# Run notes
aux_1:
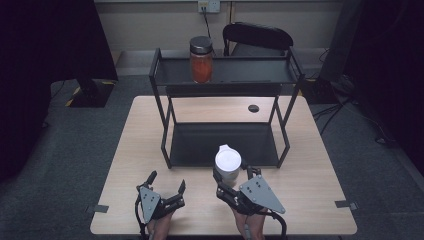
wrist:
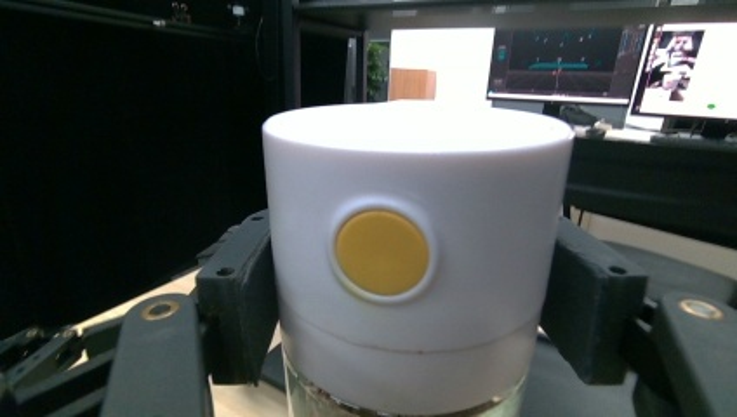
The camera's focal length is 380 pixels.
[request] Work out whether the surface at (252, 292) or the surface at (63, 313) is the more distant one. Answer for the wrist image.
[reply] The surface at (63, 313) is more distant.
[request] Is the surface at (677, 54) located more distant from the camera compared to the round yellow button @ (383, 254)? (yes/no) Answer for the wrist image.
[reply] Yes.
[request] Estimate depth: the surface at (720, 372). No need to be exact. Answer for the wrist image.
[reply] The depth is 5 cm.
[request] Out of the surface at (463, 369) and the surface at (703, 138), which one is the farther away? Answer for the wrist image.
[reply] The surface at (703, 138).
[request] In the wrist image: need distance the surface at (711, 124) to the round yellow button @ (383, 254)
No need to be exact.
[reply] 195 cm
